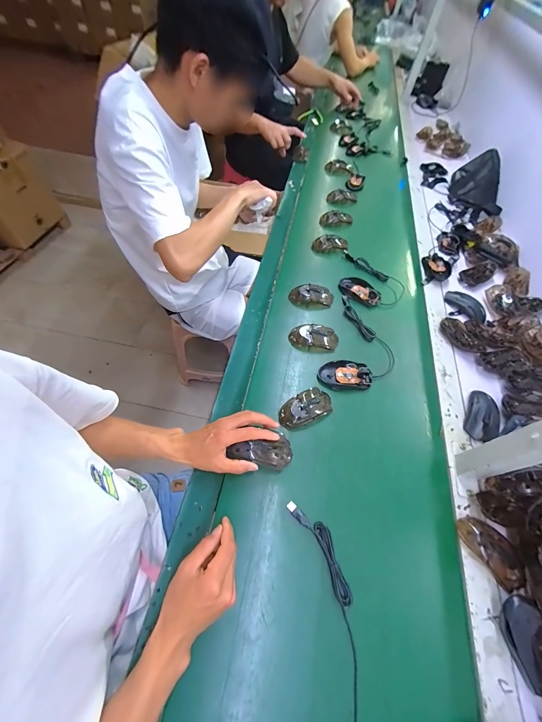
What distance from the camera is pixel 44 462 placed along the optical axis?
0.838 ft

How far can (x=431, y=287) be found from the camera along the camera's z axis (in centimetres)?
78.7

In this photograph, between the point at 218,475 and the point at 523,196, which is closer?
the point at 218,475

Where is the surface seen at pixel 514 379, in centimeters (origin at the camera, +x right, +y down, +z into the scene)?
(53.6, 4.0, 62.6)

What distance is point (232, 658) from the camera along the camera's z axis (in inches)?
14.77

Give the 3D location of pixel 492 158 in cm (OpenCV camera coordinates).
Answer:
(80.9, -74.0, 103.7)

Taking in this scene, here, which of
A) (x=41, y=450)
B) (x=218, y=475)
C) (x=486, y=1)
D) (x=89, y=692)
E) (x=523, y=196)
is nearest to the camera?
(x=41, y=450)

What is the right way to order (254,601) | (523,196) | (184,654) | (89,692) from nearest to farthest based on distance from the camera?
(89,692) < (184,654) < (254,601) < (523,196)

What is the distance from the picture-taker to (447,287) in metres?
0.792

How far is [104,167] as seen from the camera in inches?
24.48

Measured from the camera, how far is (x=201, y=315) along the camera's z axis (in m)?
0.977

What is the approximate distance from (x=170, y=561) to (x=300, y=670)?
221 millimetres

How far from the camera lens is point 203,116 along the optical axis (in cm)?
65.7

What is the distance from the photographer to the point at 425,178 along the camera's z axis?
114.4cm

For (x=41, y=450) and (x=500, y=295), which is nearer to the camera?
(x=41, y=450)

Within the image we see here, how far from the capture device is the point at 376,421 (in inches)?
22.28

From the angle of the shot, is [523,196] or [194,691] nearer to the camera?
[194,691]

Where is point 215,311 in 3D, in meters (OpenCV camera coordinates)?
(-0.190, -0.169, 0.973)

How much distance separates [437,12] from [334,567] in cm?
234.7

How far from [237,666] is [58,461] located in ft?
1.168

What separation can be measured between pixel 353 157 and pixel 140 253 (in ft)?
3.285

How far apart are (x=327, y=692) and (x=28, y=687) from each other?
1.129 feet

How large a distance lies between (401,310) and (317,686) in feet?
2.362
